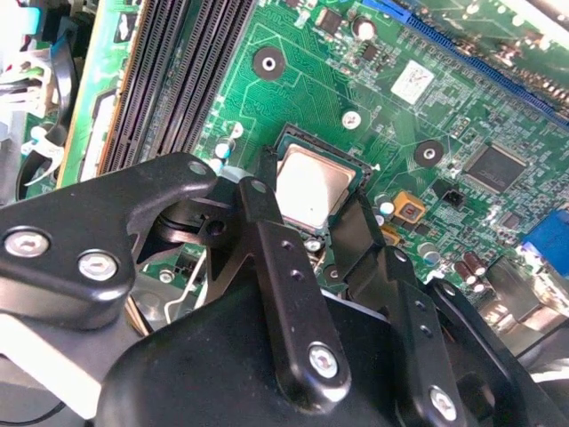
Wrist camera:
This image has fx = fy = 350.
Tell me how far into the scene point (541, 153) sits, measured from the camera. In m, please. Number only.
0.15
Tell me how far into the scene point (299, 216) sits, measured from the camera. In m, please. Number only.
0.16
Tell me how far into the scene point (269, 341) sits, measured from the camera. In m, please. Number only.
0.07
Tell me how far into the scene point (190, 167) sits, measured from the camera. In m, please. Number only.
0.10
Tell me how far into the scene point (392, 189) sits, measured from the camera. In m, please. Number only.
0.16
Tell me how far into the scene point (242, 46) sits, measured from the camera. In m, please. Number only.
0.13
